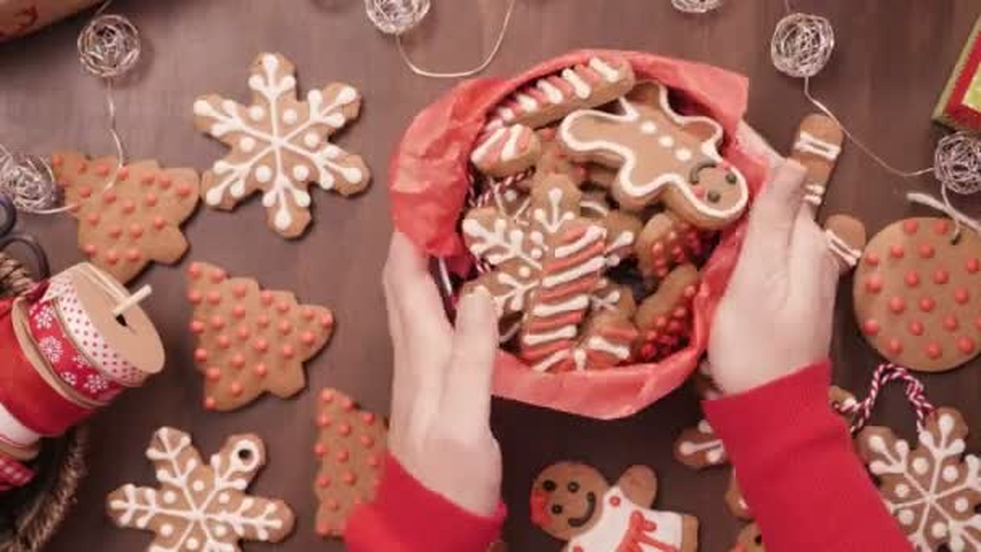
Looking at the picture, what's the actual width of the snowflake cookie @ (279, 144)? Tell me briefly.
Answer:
Around 97 mm across.
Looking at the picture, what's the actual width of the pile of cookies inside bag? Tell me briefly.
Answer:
Around 167 mm across.
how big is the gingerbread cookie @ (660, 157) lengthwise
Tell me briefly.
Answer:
Maybe 103 mm.
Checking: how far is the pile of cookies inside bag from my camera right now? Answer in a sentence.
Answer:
Its depth is about 891 mm.
